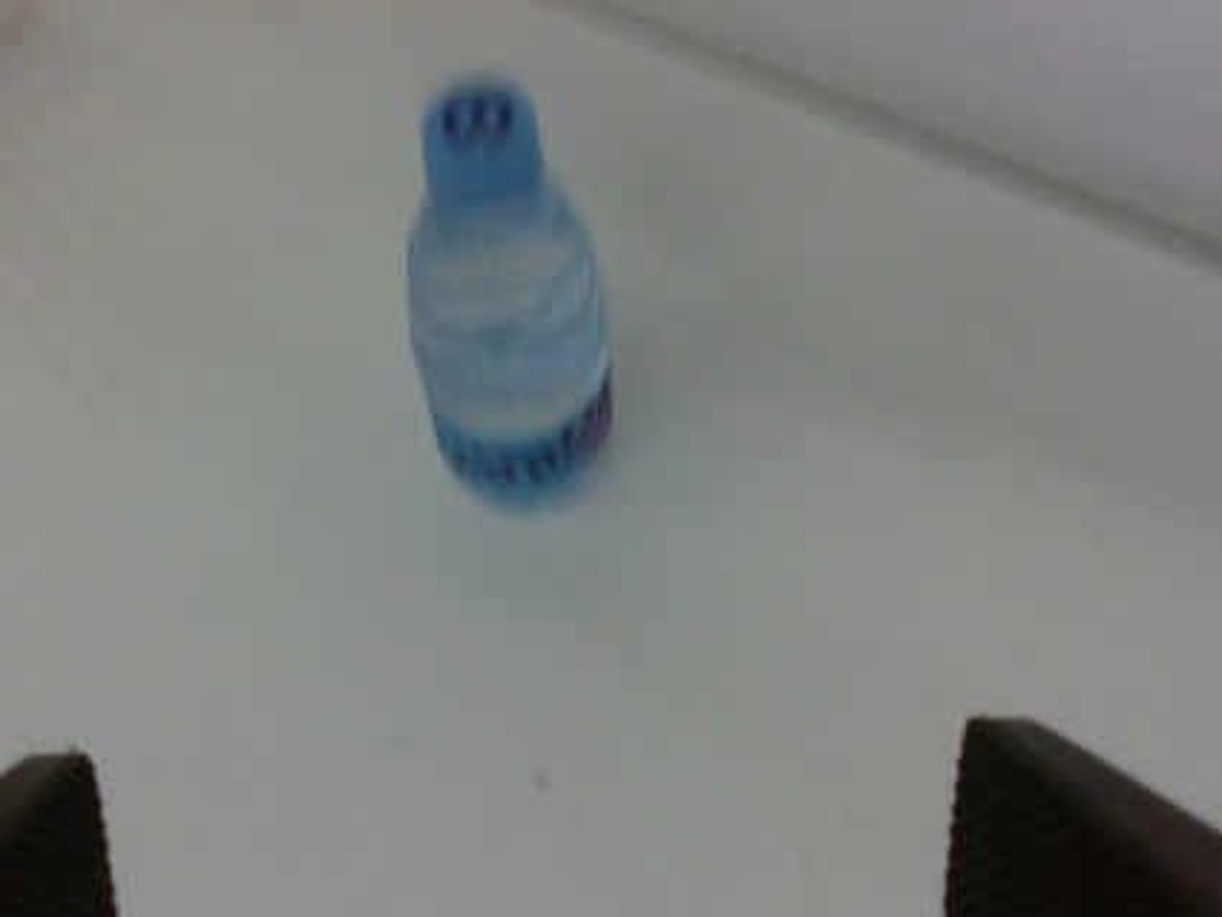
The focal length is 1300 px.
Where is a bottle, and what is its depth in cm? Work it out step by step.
Pixel: (507, 303)
Edge pixels: (406, 298), (601, 282)
Size in pixels = √((601 − 406)² + (298 − 282)²) = 196 px
Actual size ≈ 6.2 cm
Distance = focal length × actual size / size in pixels = 1300 × 6.2 / 196 = 41.1 cm
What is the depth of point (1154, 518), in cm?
45.4
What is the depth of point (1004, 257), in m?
0.510
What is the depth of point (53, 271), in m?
0.540
